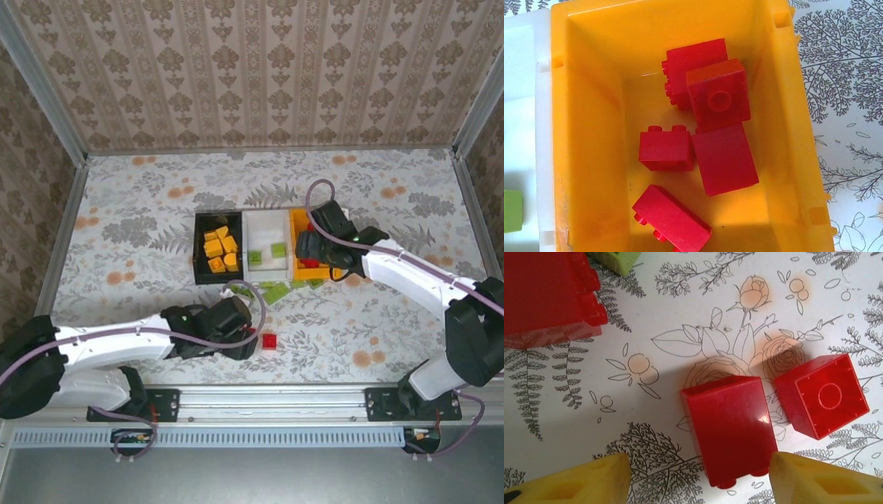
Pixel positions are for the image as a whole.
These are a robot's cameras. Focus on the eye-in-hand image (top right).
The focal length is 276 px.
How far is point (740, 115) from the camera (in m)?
0.163
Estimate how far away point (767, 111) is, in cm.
15.3
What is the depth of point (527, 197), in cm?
22.2
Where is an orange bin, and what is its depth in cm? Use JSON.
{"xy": [585, 137], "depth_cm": 15.0}
